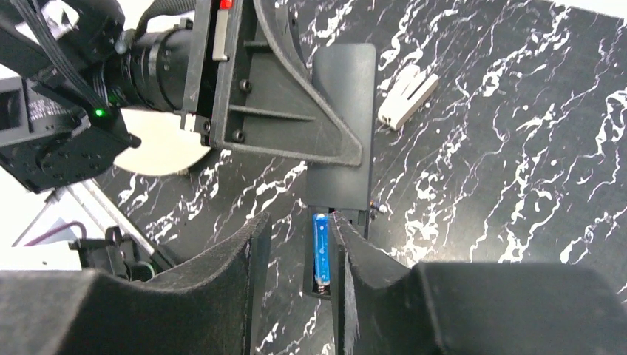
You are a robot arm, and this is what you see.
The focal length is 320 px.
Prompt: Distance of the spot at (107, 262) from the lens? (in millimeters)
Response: From where the picture was taken, the spot at (107, 262) is about 424 millimeters away.

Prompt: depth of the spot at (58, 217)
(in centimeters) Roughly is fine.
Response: The spot at (58, 217) appears at a camera distance of 63 centimeters.

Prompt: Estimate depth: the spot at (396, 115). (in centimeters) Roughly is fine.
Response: Looking through the camera, the spot at (396, 115) is about 48 centimeters away.

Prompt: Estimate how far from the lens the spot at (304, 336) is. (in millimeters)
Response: The z-distance from the camera to the spot at (304, 336) is 437 millimeters.

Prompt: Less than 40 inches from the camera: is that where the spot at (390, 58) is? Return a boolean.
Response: true

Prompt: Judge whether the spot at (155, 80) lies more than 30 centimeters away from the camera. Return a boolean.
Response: false

